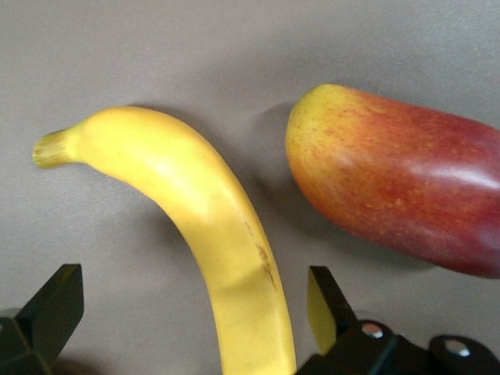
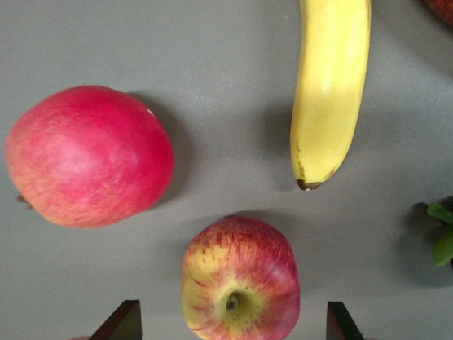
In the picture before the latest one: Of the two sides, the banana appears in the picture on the left.
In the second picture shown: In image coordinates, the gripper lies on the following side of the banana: left.
